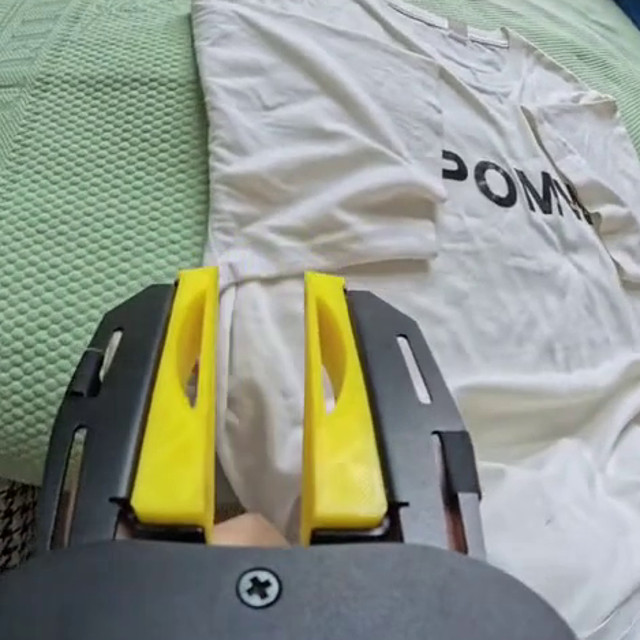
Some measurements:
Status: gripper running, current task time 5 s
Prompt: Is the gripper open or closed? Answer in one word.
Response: Open

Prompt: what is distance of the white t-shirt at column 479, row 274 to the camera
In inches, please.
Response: 11.3 inches

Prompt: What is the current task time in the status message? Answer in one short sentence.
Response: The current task time is 5 s.

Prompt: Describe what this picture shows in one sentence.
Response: A gripper with yellow fingers is held over a white t-shirt with black lettering, which lies on a green textured cover.

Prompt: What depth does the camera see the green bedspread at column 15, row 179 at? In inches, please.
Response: 7.8 inches

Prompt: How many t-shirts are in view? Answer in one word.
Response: One

